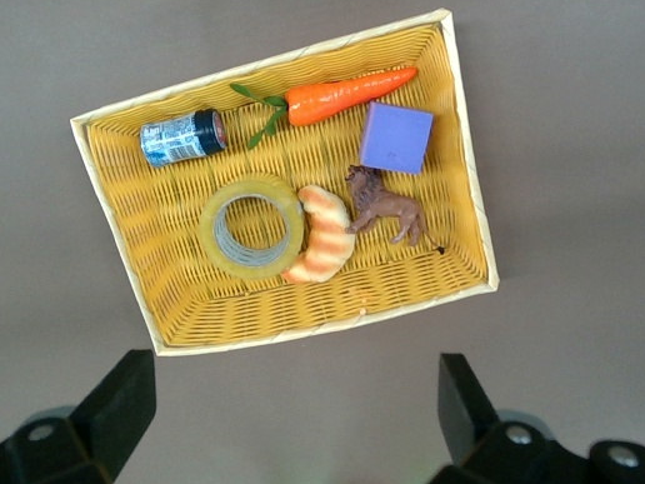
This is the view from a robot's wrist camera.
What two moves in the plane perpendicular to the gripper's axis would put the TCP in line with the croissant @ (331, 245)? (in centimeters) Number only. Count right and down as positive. [1.3, 4.6]
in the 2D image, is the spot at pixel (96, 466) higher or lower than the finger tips lower
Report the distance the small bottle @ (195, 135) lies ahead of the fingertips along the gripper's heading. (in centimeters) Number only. 34.4
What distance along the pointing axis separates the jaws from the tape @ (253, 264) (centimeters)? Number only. 36.2
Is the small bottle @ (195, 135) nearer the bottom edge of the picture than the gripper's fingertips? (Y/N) N
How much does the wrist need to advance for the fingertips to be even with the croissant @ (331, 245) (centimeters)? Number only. 36.6
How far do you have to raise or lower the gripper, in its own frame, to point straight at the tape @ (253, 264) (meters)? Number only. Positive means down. 0.066
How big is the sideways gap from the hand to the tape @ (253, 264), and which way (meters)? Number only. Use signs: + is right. -0.073
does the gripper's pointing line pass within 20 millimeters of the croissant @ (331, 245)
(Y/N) N
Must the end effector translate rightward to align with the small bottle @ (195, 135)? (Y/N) N
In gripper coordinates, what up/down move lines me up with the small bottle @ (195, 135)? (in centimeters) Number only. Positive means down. -7.4
